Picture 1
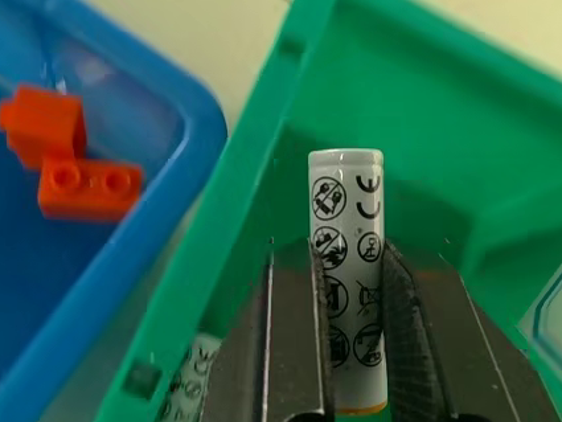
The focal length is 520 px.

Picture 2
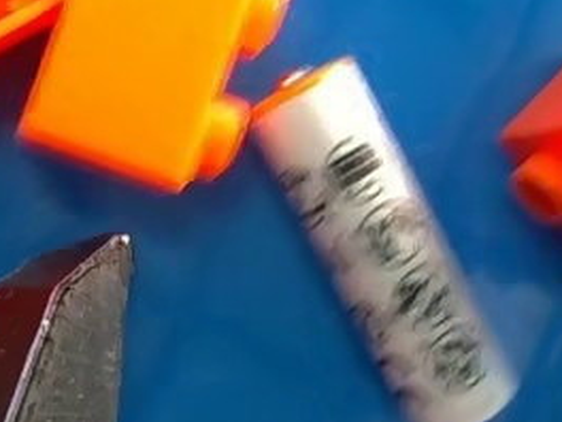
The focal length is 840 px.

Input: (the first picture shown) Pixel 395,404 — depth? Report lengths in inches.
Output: 3.0 inches
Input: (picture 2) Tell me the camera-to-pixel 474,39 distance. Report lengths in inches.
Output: 4.8 inches
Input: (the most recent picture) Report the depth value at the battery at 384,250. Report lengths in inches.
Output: 4.2 inches
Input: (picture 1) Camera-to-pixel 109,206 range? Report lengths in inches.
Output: 6.6 inches
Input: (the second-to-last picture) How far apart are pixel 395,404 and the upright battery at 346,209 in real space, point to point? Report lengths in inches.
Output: 1.3 inches
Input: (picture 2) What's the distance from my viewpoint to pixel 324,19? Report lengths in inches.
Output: 4.6 inches
